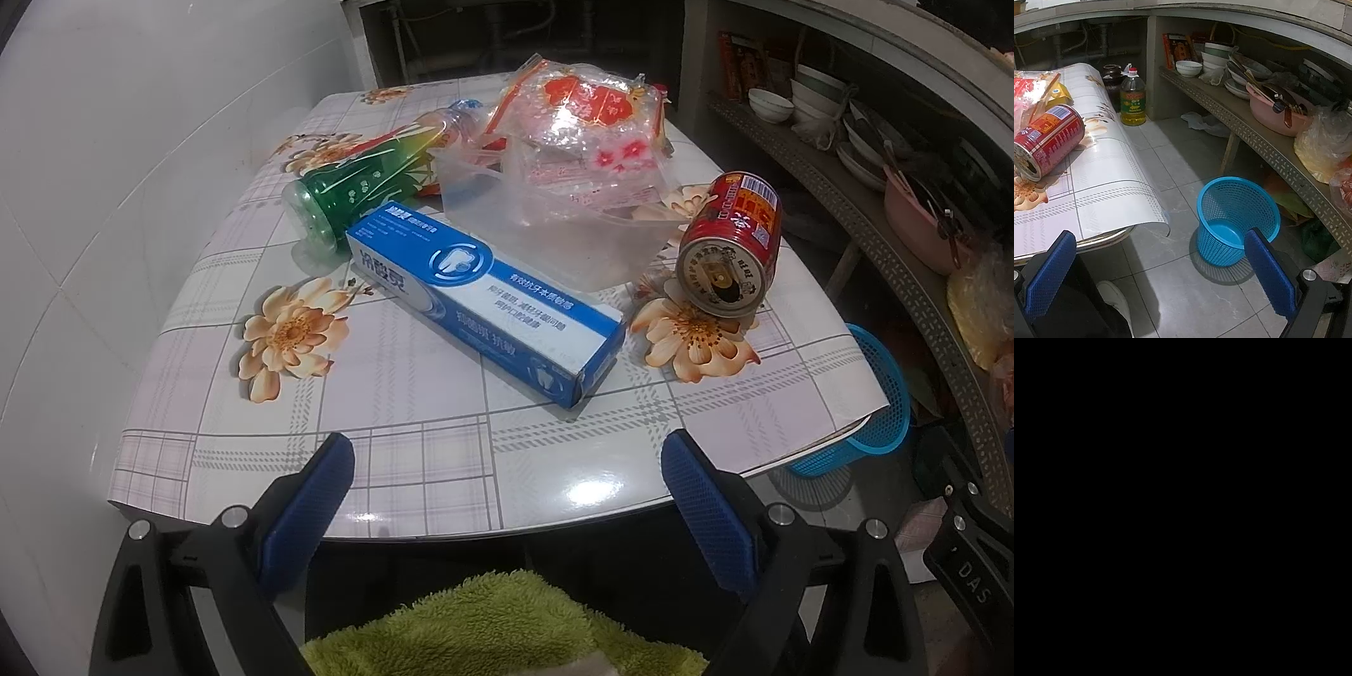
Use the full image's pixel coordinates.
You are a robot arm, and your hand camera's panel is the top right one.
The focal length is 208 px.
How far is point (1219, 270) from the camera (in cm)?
62.7
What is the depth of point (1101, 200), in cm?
21.2
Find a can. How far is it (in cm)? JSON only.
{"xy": [1045, 140], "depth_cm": 20.6}
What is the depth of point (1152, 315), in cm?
51.9
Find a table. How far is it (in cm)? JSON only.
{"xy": [1093, 195], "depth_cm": 21.7}
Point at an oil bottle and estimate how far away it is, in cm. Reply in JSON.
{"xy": [1133, 100], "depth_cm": 115.2}
